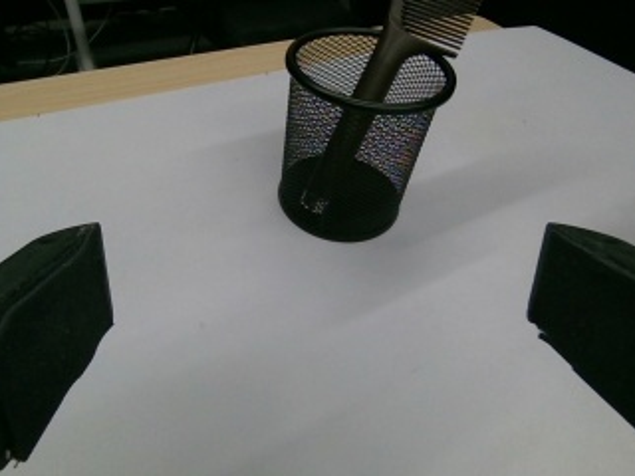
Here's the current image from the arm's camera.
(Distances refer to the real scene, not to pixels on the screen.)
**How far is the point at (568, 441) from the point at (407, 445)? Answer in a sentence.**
It comes to 7.9 cm.

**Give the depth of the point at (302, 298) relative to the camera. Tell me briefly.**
24.2 cm from the camera.

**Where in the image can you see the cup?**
(362, 135)

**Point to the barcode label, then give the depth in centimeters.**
There isn't a barcode label in this view.

